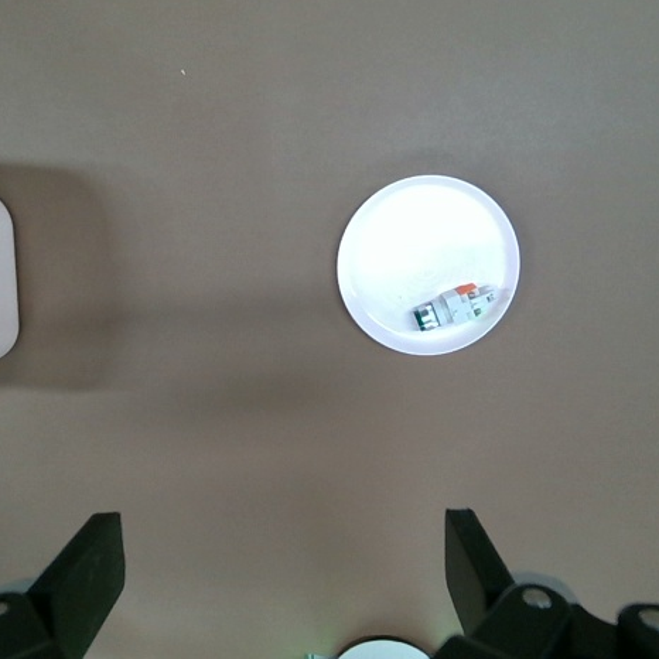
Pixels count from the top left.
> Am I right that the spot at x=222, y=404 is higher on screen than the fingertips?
yes
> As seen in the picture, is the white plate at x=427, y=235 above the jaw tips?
yes
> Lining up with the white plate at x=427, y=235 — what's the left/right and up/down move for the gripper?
right: 126 millimeters / up: 102 millimeters
